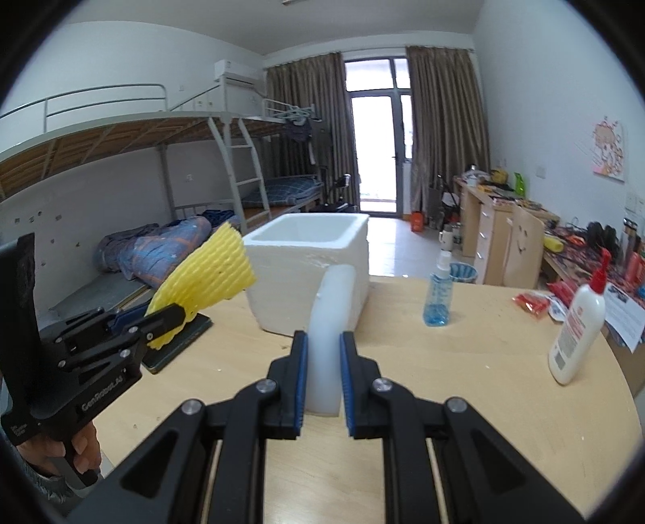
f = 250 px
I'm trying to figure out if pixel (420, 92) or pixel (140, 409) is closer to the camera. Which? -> Pixel (140, 409)
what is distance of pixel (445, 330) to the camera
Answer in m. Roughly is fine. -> Approximately 0.4 m
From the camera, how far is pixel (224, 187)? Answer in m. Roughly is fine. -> Approximately 3.0 m
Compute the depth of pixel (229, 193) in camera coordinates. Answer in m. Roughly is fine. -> Approximately 3.1 m
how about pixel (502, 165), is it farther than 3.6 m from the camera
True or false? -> False
